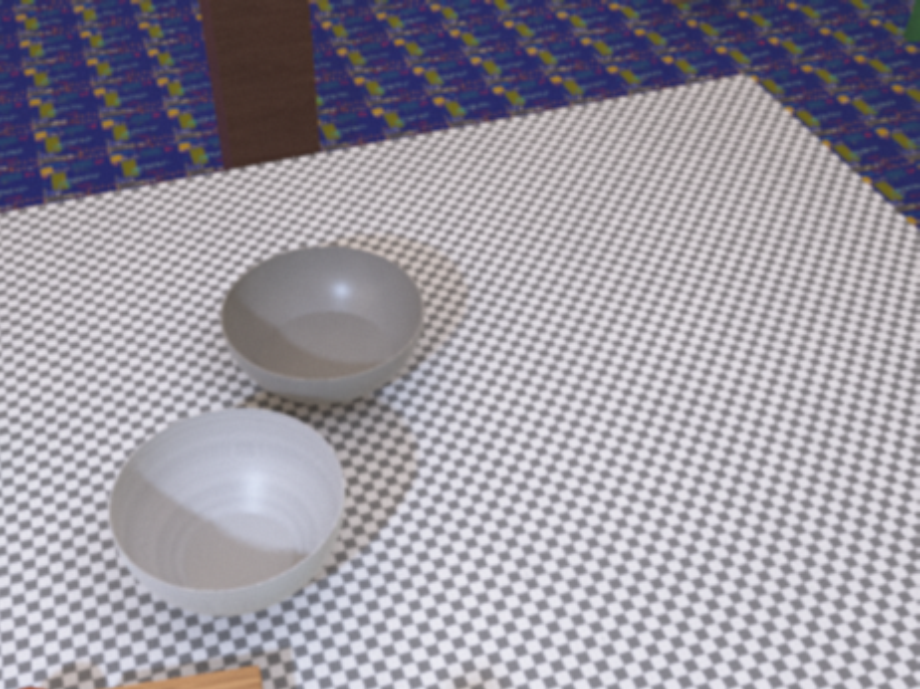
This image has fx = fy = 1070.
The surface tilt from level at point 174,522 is 44°.
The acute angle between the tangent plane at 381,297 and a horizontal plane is 57°.
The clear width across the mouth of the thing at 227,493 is 0.146 m.
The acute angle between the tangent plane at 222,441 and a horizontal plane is 72°.
